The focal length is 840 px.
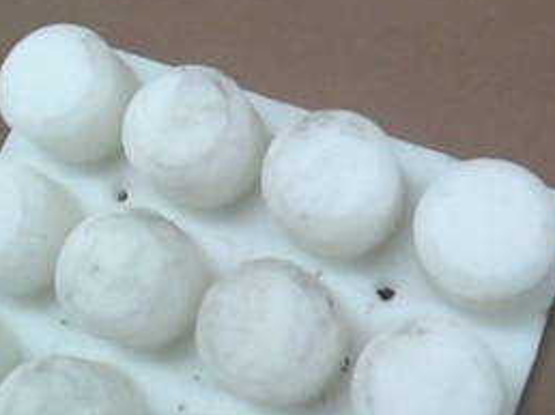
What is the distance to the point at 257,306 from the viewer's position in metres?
0.166

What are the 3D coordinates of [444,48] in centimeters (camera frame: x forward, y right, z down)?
(18.8, 3.8, -3.7)

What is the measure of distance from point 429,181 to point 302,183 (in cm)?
2.7

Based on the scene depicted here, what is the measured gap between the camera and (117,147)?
0.194m

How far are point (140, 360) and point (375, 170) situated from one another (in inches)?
2.57

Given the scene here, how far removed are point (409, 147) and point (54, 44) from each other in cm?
8.2

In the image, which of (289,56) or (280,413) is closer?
(280,413)

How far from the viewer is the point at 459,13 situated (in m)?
0.189

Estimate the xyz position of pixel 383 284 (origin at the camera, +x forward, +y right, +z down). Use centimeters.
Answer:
(17.6, 2.3, 1.6)

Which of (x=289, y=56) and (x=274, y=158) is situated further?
(x=289, y=56)

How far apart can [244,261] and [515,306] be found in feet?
0.192

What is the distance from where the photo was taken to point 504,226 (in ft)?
0.517

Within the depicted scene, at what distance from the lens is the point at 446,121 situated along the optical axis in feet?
0.600

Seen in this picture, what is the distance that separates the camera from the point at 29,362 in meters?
0.191

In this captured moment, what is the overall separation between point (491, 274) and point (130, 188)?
84mm

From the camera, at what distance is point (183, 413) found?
0.584 ft

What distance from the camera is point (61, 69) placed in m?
0.187

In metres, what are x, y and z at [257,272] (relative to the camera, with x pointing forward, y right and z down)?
(0.168, -0.004, 0.013)

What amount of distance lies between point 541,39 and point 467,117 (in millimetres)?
25

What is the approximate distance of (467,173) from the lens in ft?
0.531
